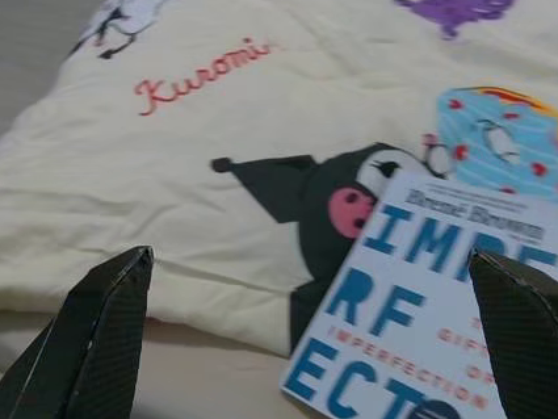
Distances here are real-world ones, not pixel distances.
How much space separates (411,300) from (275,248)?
0.346 feet

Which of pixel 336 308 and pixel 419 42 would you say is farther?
pixel 419 42

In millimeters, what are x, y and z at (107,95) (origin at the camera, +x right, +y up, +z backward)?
(-165, 109, -513)

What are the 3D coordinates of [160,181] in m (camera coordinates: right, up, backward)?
(-0.096, 0.022, -0.435)

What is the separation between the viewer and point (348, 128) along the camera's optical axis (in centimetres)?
46.2

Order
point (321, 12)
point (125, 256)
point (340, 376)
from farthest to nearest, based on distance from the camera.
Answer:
point (321, 12) → point (340, 376) → point (125, 256)

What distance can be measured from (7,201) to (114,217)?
9.9 cm

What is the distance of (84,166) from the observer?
456 mm

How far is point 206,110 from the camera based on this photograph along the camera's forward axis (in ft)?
1.591

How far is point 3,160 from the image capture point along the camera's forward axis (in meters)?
0.477

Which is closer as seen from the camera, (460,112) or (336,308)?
(336,308)

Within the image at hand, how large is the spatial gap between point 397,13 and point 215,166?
0.261 metres

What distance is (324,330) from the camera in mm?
387

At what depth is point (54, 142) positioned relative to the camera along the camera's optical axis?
48.3 centimetres

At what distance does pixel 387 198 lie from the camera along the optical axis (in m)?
0.426

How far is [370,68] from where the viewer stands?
0.504 meters

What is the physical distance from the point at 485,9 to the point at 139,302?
0.540m

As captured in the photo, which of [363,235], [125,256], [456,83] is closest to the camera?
[125,256]

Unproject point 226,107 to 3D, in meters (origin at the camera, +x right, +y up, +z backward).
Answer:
(-0.048, 0.092, -0.486)

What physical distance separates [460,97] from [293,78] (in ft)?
0.491

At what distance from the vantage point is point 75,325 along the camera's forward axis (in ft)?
0.268

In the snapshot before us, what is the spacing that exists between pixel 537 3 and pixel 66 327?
0.583m

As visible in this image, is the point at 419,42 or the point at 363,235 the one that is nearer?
the point at 363,235
